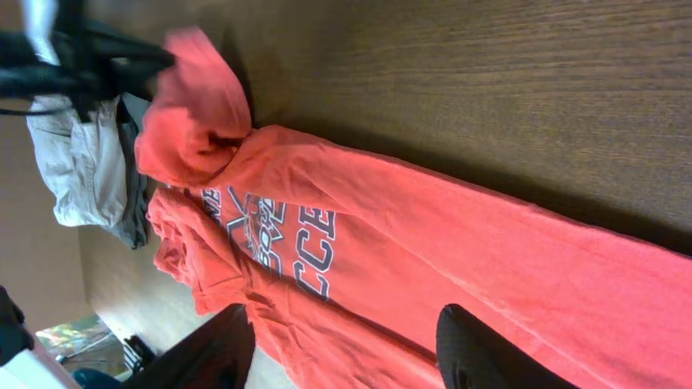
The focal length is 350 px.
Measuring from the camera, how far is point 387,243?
28.6 cm

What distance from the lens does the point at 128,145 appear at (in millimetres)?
546

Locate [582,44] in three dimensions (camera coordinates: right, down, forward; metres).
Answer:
(0.132, -0.082, 0.191)

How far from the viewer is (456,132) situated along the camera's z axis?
0.795ft

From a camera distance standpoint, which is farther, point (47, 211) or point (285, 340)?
point (47, 211)

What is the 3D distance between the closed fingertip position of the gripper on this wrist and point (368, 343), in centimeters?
23.6

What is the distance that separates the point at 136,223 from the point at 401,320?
51.0cm

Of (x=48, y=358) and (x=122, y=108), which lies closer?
(x=48, y=358)

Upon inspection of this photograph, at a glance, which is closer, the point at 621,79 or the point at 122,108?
the point at 621,79

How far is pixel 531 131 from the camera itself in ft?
0.70

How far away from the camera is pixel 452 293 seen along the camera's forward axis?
25.3 centimetres

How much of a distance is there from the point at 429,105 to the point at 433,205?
0.240 ft

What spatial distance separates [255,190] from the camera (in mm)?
367

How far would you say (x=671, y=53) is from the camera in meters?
0.17

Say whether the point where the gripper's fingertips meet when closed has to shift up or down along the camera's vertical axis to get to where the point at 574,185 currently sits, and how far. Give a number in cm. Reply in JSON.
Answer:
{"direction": "up", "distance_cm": 3.9}

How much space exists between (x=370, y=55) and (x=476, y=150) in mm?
115

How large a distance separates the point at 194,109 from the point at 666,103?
1.197ft

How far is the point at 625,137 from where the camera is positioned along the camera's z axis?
0.603ft

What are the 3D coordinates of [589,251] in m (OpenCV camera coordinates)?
(0.132, 0.031, 0.187)

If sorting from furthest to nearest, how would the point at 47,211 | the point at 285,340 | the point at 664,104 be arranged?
the point at 47,211 → the point at 285,340 → the point at 664,104

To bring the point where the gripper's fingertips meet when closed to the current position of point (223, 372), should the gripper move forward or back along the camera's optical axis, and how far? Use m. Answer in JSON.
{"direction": "back", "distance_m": 0.017}

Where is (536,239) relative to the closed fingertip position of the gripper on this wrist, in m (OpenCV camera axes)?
(0.112, -0.008, 0.106)

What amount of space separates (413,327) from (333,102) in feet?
0.66

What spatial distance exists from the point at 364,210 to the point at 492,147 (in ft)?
0.33

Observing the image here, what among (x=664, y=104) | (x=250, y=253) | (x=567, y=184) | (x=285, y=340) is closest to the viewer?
(x=664, y=104)

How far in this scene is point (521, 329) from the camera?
0.22m

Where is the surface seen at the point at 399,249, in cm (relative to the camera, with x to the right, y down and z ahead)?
(4.5, 4.4, 27.9)
